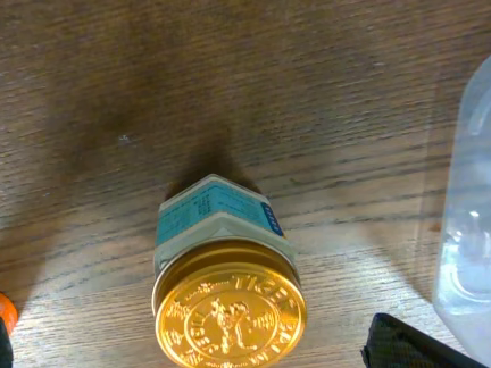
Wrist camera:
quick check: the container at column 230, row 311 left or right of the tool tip right
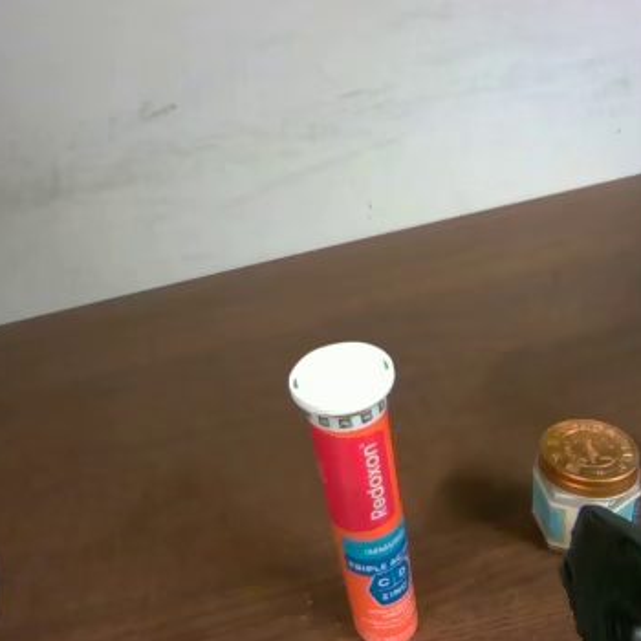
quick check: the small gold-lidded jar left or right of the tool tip right
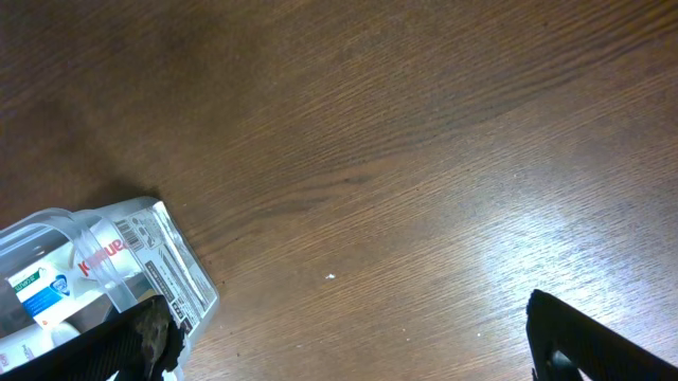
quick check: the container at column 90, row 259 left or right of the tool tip left
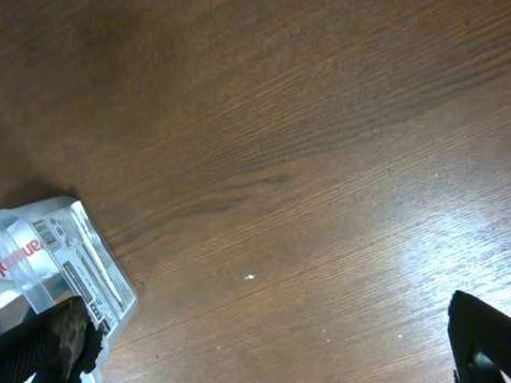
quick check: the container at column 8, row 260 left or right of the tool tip left
